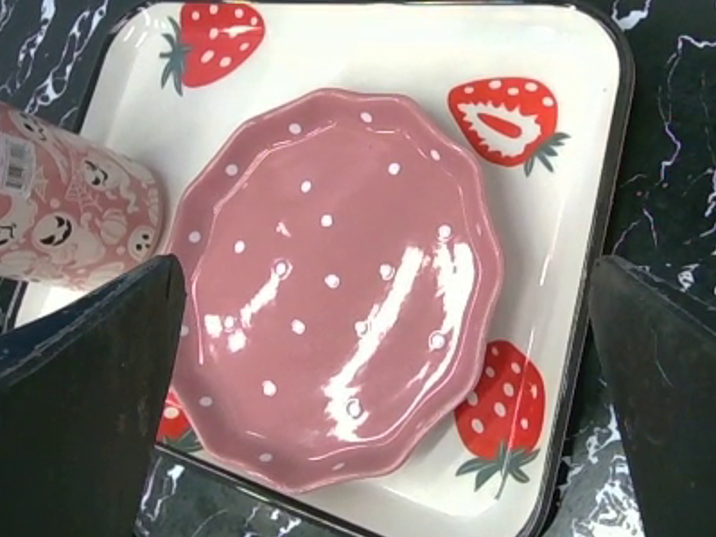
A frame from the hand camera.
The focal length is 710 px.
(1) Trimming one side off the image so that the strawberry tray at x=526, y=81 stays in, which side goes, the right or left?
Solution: Left
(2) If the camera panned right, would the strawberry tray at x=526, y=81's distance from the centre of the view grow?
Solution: No
